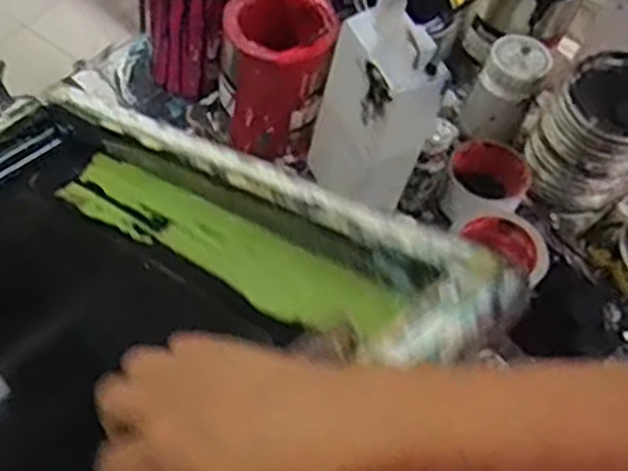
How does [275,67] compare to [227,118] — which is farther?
[227,118]

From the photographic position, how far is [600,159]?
2.632 ft

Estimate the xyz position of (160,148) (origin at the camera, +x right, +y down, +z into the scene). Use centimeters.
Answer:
(-13.8, -7.8, 69.6)

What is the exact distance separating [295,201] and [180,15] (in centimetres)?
33.8

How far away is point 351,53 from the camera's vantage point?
70.9 centimetres

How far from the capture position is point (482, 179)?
34.71 inches

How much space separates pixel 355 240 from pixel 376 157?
0.663 ft

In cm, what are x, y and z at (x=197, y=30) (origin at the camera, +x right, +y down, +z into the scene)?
(-12.7, -21.9, 84.9)

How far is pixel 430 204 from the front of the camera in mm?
846

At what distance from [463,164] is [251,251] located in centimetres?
35.0

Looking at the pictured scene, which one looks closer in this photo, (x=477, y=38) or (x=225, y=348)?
(x=225, y=348)

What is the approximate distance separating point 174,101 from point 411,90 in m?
0.34

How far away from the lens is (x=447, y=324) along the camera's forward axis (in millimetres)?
470

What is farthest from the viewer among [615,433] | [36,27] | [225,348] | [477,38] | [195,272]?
[36,27]

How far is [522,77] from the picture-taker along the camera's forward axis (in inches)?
33.24

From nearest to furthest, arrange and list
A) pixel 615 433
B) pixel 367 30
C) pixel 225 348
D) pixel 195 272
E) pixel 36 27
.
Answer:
pixel 615 433
pixel 225 348
pixel 195 272
pixel 367 30
pixel 36 27

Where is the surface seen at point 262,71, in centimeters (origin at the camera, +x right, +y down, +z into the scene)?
(-5.0, -15.1, 74.3)

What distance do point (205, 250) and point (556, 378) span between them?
1.139ft

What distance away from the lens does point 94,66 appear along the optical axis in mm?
928

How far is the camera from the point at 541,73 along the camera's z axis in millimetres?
856

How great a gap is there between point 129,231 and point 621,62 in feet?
1.65

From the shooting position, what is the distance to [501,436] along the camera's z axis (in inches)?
12.87

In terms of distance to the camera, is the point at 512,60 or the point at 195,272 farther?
the point at 512,60
